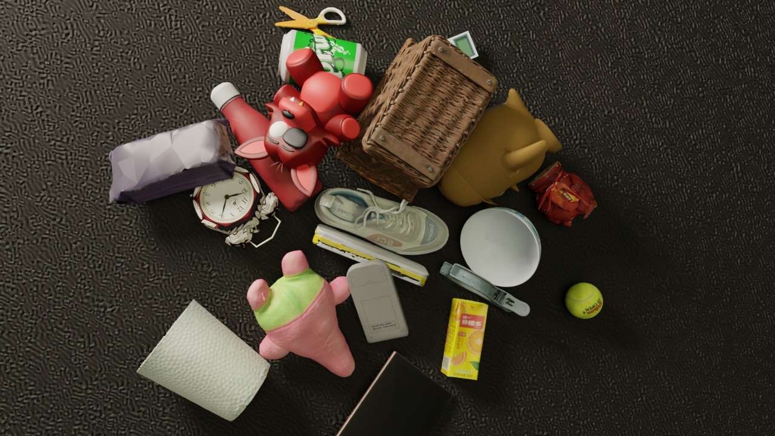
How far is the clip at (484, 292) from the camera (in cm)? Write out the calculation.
Opposite edges: (442, 264), (527, 315)
Physical size across the view ≈ 17.8 cm
Size in the image = √((527 - 442)² + (315 - 264)²) = 99 px
Focal length ≈ 560 px
Distance = focal length · physical size / size in the image = 560 · 17.8 / 99 = 100.7 cm
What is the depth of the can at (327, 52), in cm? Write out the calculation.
Opposite edges: (279, 54), (365, 66)
Physical size across the view ≈ 14.8 cm
Size in the image = √((365 - 279)² + (66 - 54)²) = 87 px
Distance = focal length · physical size / size in the image = 560 · 14.8 / 87 = 95.3 cm
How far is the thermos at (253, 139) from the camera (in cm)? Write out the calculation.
Opposite edges: (212, 89), (305, 202)
Physical size across the view ≈ 24.4 cm
Size in the image = √((305 - 212)² + (202 - 89)²) = 146 px
Distance = focal length · physical size / size in the image = 560 · 24.4 / 146 = 93.6 cm
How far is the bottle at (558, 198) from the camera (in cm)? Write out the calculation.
Opposite edges: (540, 172), (585, 218)
Physical size across the view ≈ 11.7 cm
Size in the image = √((585 - 540)² + (218 - 172)²) = 64 px
Distance = focal length · physical size / size in the image = 560 · 11.7 / 64 = 102.4 cm
